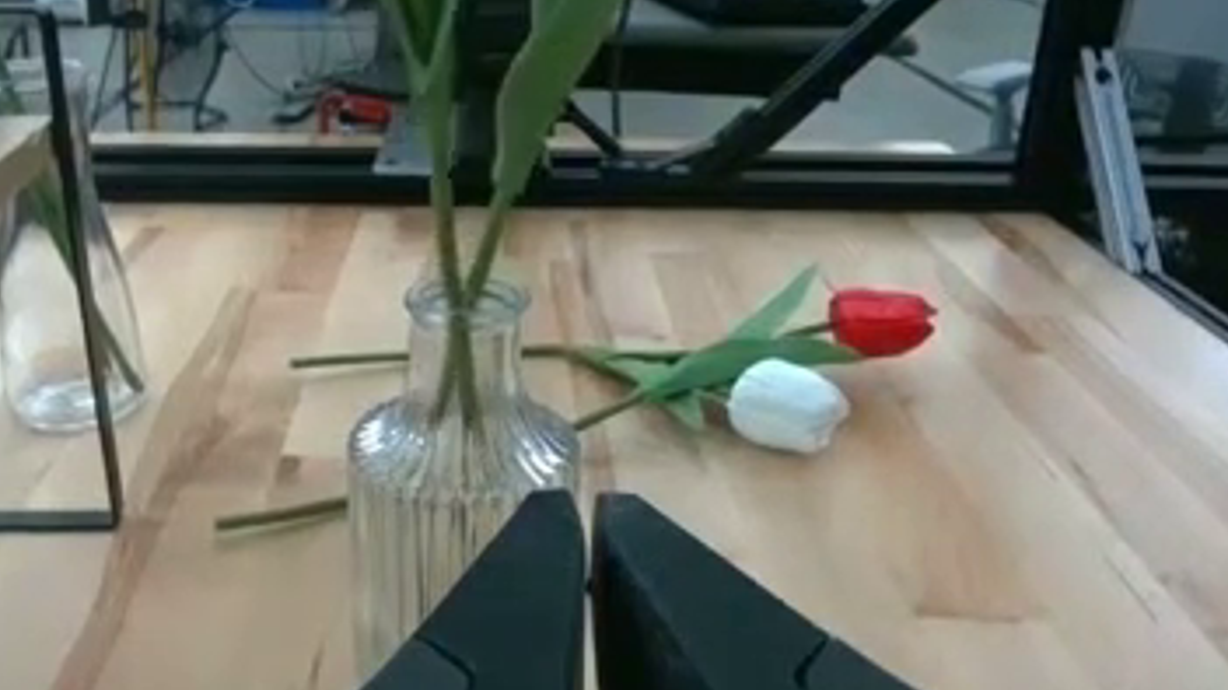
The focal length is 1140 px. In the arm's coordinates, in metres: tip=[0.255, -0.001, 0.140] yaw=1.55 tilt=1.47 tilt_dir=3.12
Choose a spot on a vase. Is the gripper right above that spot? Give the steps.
Vase: pixel (449, 467)
Where the gripper would land: below the image
Offset right in the image ≈ -0.018 m
Offset up in the image ≈ 0.132 m
Image right, in the arm's axes = (cos(yaw), sin(yaw)) = (cos(1.55), sin(1.55)) = (0.021, 1.000)
Image up, in the arm's axes = (-sin(yaw), cos(yaw)) = (-1.000, 0.021)
Move = offset right × image right + offset up × image up = -0.018 × (0.021, 1.000) + 0.132 × (-1.000, 0.021) = (-0.132, -0.015) m
Target = tip + move = (0.255, -0.001) + (-0.132, -0.015) = (0.123, -0.016) m
Length of the move = √((-0.132)² + (-0.015)²) = 0.133 m
Lined up (within 0.02 m)? 0.133 ≥ 0.02, so no
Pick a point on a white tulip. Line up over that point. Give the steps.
White tulip: pixel (792, 404)
Where the gripper would land: below the image
Offset right in the image ≈ 0.109 m
Offset up in the image ≈ 0.290 m
Image right, in the arm's axes = (cos(yaw), sin(yaw)) = (cos(1.55), sin(1.55)) = (0.021, 1.000)
Image up, in the arm's axes = (-sin(yaw), cos(yaw)) = (-1.000, 0.021)
Move = offset right × image right + offset up × image up = 0.109 × (0.021, 1.000) + 0.290 × (-1.000, 0.021) = (-0.288, 0.115) m
Target = tip + move = (0.255, -0.001) + (-0.288, 0.115) = (-0.033, 0.114) m
Length of the move = √((-0.288)² + 0.115²) = 0.310 m
Lined up before the move (within 0.02 m)? 0.310 ≥ 0.02, so no
